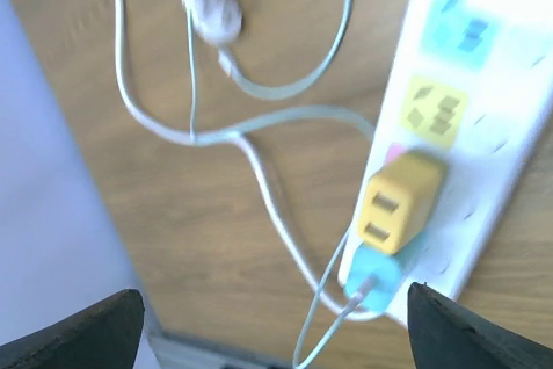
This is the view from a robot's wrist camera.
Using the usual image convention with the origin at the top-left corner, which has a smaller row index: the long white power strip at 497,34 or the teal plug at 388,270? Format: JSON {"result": "the long white power strip"}
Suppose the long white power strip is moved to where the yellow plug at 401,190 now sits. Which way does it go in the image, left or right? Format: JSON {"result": "left"}
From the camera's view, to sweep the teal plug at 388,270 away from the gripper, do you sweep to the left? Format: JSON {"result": "no"}
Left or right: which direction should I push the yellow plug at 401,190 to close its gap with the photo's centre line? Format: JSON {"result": "left"}
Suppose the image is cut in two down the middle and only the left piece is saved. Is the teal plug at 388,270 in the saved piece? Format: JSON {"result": "no"}
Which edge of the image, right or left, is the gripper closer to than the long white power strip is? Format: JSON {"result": "left"}
